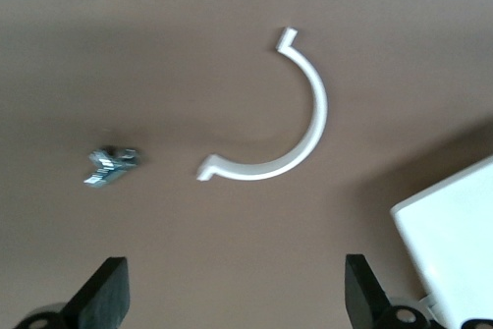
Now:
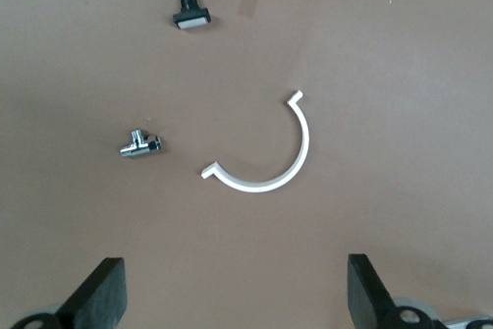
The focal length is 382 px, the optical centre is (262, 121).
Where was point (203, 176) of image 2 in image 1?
[203, 178]
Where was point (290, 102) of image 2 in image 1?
[281, 48]
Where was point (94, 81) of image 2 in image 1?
[14, 107]
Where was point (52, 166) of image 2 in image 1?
[17, 224]
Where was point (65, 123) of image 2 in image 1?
[5, 171]
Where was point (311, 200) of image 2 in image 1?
[348, 160]
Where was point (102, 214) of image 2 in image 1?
[102, 256]
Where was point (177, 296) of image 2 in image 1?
[225, 309]
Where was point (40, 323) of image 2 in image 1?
on the gripper
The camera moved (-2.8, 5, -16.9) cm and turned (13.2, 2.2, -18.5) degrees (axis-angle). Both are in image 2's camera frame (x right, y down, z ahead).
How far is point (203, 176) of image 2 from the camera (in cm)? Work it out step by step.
In image 1: (203, 178)
Lens distortion: small
Corrected for the turn = (203, 178) rotated by (-13.2, -2.2, 18.5) degrees = (153, 246)
Disparity in y = 246 - 176 = 70 px
Pixels from centre = 246 - 121 = 125 px
Depth = (focal length · move down - pixels from centre · move ahead) / disparity = (382 · 5 - 125 · (-16.9)) / 70 = (1910 - (-2112.5)) / 70 = 4022.5 / 70 = 57.5 cm
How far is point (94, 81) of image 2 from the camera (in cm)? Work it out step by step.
In image 1: (14, 107)
Lens distortion: small
Corrected for the turn = (14, 107) rotated by (-13.2, -2.2, 18.5) degrees = (-2, 112)
Disparity in x = -2 - 94 = -96 px
Pixels from centre = -2 - 262 = -264 px
Depth = (focal length · move right - pixels from centre · move ahead) / disparity = (382 · (-2.8) - (-264) · (-16.9)) / (-96) = (-1069.6 - 4461.6) / (-96) = -5531.2 / (-96) = 57.6 cm
